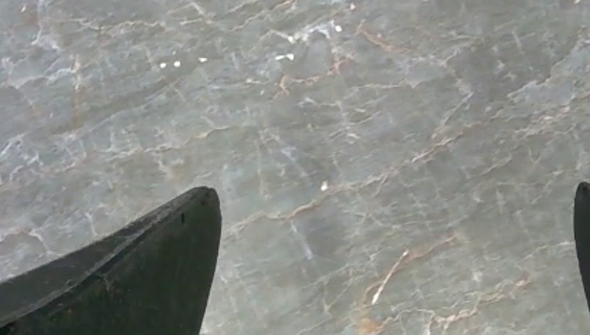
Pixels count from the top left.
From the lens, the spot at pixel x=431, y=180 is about 33.3 cm away.
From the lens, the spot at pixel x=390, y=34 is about 34.4 cm away.
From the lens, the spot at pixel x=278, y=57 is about 34.3 cm away.
